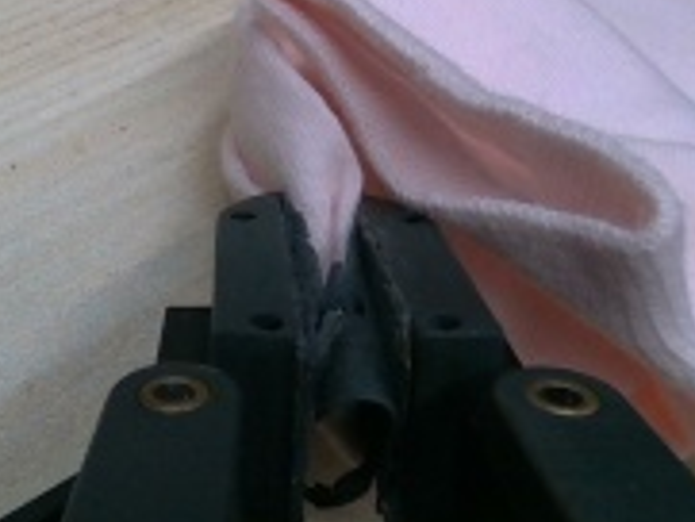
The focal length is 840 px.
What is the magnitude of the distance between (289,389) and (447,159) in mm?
37

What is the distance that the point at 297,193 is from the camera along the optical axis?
0.096 metres

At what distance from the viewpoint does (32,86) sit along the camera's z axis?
0.118 metres

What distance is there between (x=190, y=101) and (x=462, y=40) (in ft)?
0.138

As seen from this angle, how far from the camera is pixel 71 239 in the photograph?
109 millimetres

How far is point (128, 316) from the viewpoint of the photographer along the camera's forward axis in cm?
10.7

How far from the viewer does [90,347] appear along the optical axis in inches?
4.06

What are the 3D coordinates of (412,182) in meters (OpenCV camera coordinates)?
(0.007, -0.009, 0.096)

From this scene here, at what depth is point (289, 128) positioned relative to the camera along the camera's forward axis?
0.318 feet

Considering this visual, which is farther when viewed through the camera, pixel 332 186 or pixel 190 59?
pixel 190 59

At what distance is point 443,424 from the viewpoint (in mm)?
72

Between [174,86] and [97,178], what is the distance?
0.073 ft

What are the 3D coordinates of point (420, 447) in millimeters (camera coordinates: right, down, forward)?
(6, 16, 72)

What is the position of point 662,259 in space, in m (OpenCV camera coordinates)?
(0.030, 0.000, 0.083)

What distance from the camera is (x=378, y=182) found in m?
0.098

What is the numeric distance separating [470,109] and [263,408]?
41 millimetres

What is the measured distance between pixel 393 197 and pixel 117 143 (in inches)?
1.81

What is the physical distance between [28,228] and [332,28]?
4.8cm

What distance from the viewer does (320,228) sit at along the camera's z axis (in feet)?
0.306
